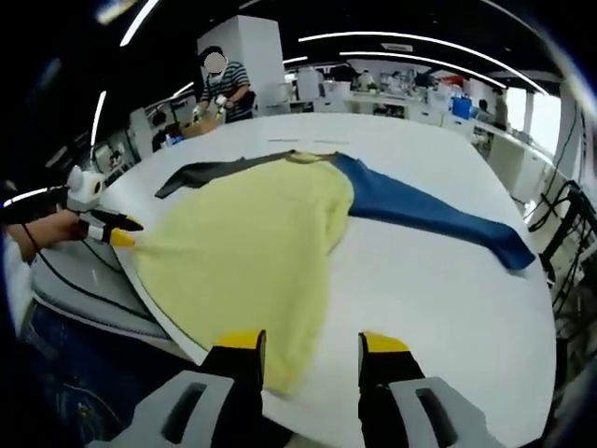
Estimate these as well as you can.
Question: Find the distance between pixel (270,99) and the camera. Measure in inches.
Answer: The depth is 96.0 in.

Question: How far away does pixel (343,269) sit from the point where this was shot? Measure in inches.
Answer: Around 7.9 in.

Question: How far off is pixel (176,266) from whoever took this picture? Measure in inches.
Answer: Around 9.0 in.

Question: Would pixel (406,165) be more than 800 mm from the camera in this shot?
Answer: nope

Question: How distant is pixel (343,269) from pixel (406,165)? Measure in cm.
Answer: approx 30.8 cm

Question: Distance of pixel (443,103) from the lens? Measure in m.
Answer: Somewhere near 1.380 m.

